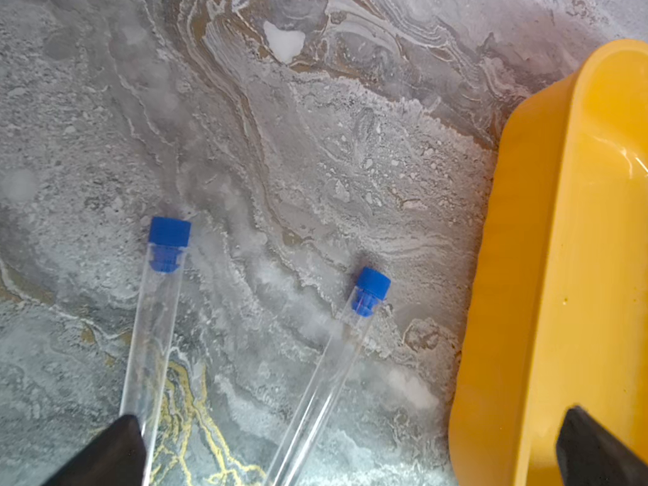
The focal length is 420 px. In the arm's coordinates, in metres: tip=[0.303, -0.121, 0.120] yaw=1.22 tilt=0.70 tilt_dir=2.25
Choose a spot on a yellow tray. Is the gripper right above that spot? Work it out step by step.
Yellow tray: at (636, 277)
Spot straight below the gripper: (259, 337)
Gap right in the image ≈ 0.251 m
Gap up in the image ≈ 0.017 m
Image right, in the arm's axes = (cos(yaw), sin(yaw)) = (cos(1.22), sin(1.22)) = (0.344, 0.939)
Image up, in the arm's axes = (-sin(yaw), cos(yaw)) = (-0.939, 0.344)
Move = gap right · image right + gap up · image up = 0.251 · (0.344, 0.939) + 0.017 · (-0.939, 0.344) = (0.070, 0.242) m
Goal = tip + move = (0.303, -0.121) + (0.070, 0.242) = (0.373, 0.121) m
Length of the move = √(0.070² + 0.242²) = 0.252 m
Lined up (within 0.02 m)? 0.252 ≥ 0.02, so no
